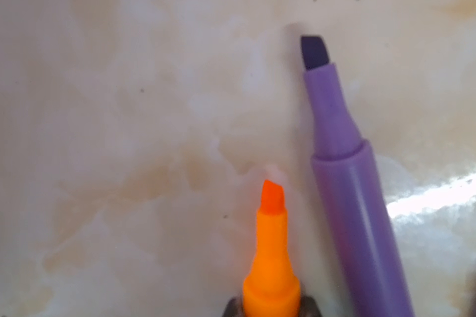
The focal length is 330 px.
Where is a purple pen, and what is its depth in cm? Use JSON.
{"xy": [343, 160], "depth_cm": 7.1}
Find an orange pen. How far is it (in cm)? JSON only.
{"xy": [270, 286], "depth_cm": 7.8}
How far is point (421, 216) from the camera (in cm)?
8.0
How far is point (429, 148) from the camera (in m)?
0.077
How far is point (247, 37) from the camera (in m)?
0.075
